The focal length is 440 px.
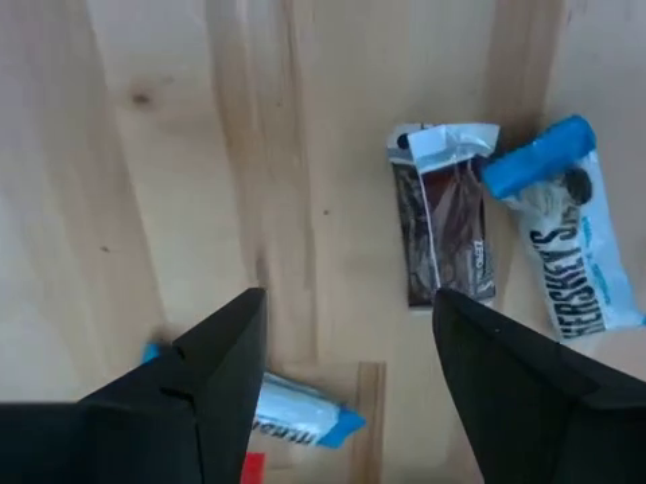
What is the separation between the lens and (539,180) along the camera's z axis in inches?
5.17

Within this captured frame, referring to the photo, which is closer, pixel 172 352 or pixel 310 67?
pixel 172 352

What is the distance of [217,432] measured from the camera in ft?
0.228

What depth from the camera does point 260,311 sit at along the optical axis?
3.74 inches

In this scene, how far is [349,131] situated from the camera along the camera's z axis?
135mm

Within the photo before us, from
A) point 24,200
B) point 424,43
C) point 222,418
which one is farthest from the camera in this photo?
point 24,200

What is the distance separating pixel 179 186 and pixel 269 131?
0.035 metres

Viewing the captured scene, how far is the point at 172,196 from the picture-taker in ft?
0.475

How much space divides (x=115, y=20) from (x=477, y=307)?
120mm

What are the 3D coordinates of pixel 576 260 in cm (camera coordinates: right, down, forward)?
(8.2, 0.6, 14.1)

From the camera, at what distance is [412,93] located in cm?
13.0

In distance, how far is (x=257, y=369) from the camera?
3.71 inches

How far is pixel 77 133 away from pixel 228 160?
0.153 feet

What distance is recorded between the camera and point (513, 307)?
17.0cm

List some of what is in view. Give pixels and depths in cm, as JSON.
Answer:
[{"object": "dark brown wrapped bar", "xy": [443, 233], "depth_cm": 13.4}]

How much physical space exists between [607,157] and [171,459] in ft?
0.497

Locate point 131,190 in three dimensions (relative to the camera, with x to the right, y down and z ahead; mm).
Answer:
(-63, -17, 143)

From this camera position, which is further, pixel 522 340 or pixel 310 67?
pixel 310 67
